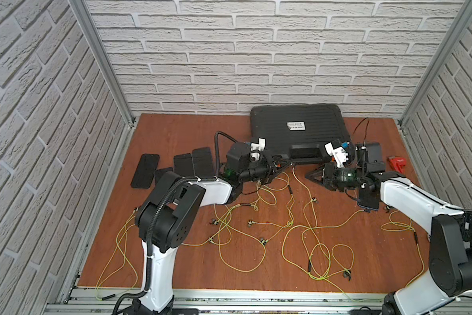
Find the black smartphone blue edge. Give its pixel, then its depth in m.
(370, 194), 0.710 m
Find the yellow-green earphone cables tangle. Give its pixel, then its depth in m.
(286, 211), 0.968 m
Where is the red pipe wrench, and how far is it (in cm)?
(398, 162), 109.0 cm
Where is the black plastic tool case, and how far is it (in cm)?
(292, 132), 110.5 cm
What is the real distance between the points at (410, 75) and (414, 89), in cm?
8.2
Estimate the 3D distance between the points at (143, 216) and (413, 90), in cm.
111.2
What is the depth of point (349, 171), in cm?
79.1
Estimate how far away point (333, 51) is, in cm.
103.0
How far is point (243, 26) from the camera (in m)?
0.96
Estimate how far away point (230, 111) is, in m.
1.24
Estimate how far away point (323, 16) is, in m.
0.93
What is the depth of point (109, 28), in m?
0.96
